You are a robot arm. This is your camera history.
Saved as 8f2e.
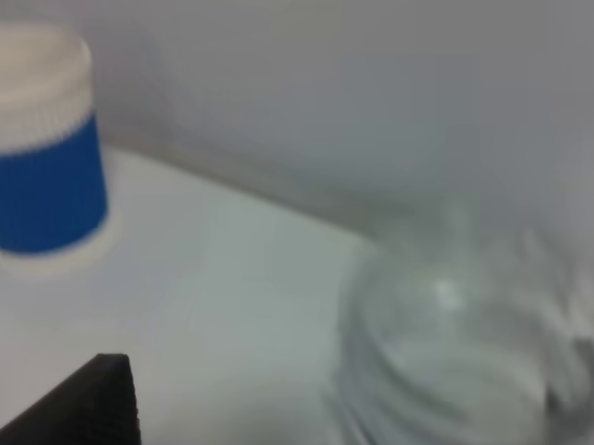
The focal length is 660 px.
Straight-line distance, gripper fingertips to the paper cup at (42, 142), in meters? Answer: 0.223
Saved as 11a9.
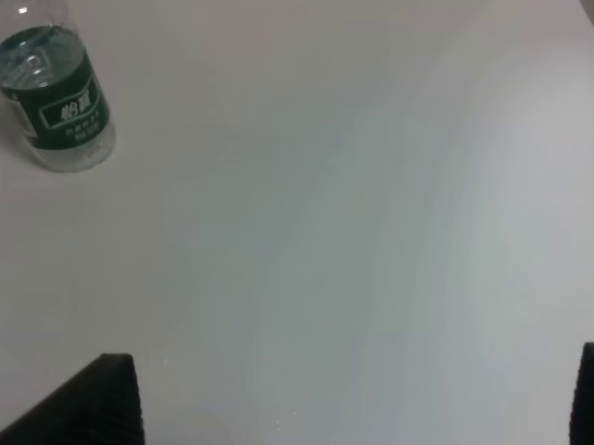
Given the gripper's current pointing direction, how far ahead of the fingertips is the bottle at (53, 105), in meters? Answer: 0.288
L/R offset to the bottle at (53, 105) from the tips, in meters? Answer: 0.159 to the left
